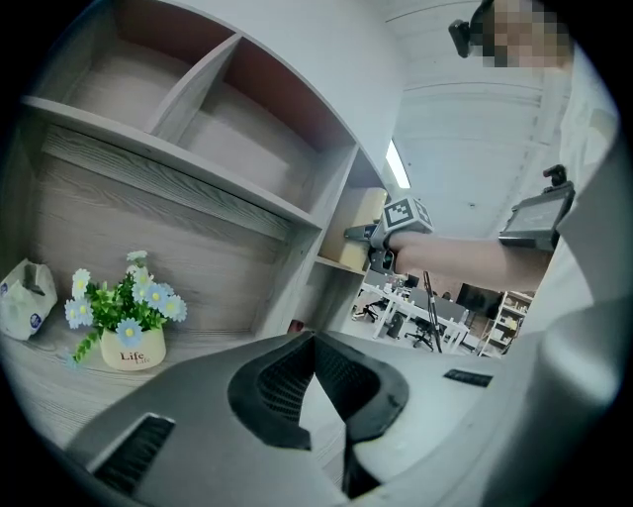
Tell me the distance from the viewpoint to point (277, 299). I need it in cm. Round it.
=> About 34cm
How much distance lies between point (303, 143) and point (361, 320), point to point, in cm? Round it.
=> About 322cm
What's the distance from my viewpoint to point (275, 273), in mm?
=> About 370mm
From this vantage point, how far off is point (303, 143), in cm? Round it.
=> About 34cm
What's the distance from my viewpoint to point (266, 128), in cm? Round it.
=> About 27cm
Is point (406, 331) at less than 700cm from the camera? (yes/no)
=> Yes
